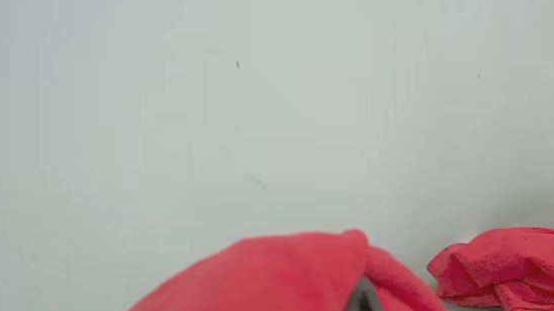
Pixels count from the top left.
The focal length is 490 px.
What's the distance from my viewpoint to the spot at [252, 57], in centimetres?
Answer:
Roughly 68.3cm
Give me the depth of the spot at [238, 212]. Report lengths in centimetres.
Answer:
Roughly 71.5cm
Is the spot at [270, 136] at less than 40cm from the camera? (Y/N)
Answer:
N
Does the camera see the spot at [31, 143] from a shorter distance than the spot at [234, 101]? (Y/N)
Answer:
Y
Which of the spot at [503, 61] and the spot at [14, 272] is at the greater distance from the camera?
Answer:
The spot at [503, 61]
